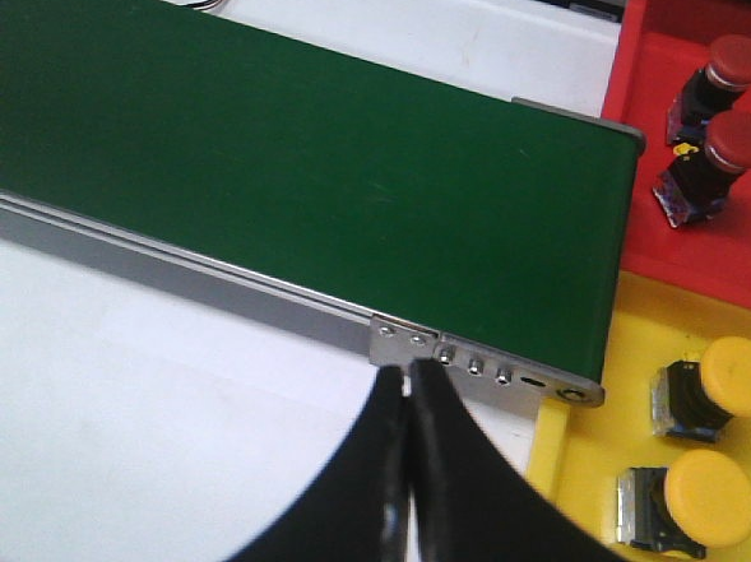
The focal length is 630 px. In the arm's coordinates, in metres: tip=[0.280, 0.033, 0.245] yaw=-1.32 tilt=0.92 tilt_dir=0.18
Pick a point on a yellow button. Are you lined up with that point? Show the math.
Yellow button: pixel (712, 504)
Spot straight below the gripper: (379, 552)
Gap right in the image ≈ 0.133 m
Gap up in the image ≈ 0.009 m
Image right, in the arm's axes = (cos(yaw), sin(yaw)) = (cos(-1.32), sin(-1.32)) = (0.248, -0.969)
Image up, in the arm's axes = (-sin(yaw), cos(yaw)) = (0.969, 0.248)
Move = gap right × image right + gap up × image up = 0.133 × (0.248, -0.969) + 0.009 × (0.969, 0.248) = (0.042, -0.127) m
New position = tip + move = (0.280, 0.033) + (0.042, -0.127) = (0.322, -0.094) m
Length of the move = √(0.042² + (-0.127)²) = 0.134 m
Lined up (within 0.02 m)? 0.134 ≥ 0.02, so no
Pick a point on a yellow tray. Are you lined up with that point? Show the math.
Yellow tray: pixel (664, 325)
Spot straight below the gripper: (379, 552)
Gap right in the image ≈ 0.168 m
Gap up in the image ≈ 0.118 m
Image right, in the arm's axes = (cos(yaw), sin(yaw)) = (cos(-1.32), sin(-1.32)) = (0.248, -0.969)
Image up, in the arm's axes = (-sin(yaw), cos(yaw)) = (0.969, 0.248)
Move = gap right × image right + gap up × image up = 0.168 × (0.248, -0.969) + 0.118 × (0.969, 0.248) = (0.156, -0.134) m
New position = tip + move = (0.280, 0.033) + (0.156, -0.134) = (0.436, -0.101) m
Length of the move = √(0.156² + (-0.134)²) = 0.206 m
Lined up (within 0.02 m)? 0.206 ≥ 0.02, so no
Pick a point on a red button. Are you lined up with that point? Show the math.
Red button: pixel (741, 61)
Spot straight below the gripper: (379, 552)
Gap right in the image ≈ 0.211 m
Gap up in the image ≈ 0.252 m
Image right, in the arm's axes = (cos(yaw), sin(yaw)) = (cos(-1.32), sin(-1.32)) = (0.248, -0.969)
Image up, in the arm's axes = (-sin(yaw), cos(yaw)) = (0.969, 0.248)
Move = gap right × image right + gap up × image up = 0.211 × (0.248, -0.969) + 0.252 × (0.969, 0.248) = (0.297, -0.142) m
New position = tip + move = (0.280, 0.033) + (0.297, -0.142) = (0.577, -0.109) m
Length of the move = √(0.297² + (-0.142)²) = 0.329 m
Lined up (within 0.02 m)? 0.329 ≥ 0.02, so no
